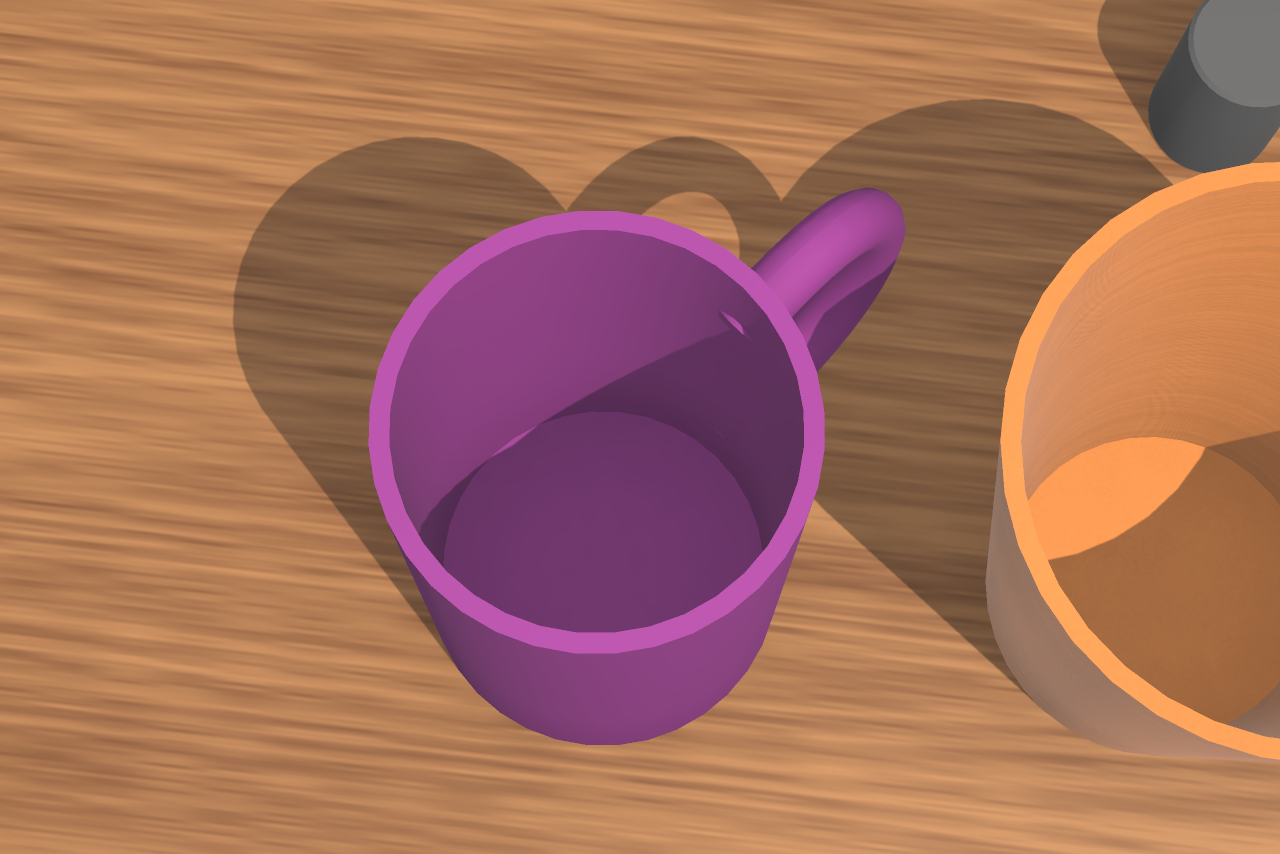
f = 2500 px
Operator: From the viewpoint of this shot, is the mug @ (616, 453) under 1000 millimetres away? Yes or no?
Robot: yes
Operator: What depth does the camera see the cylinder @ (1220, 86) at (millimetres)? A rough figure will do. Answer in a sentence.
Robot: It's about 456 millimetres away.
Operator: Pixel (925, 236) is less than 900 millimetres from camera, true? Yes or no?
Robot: yes
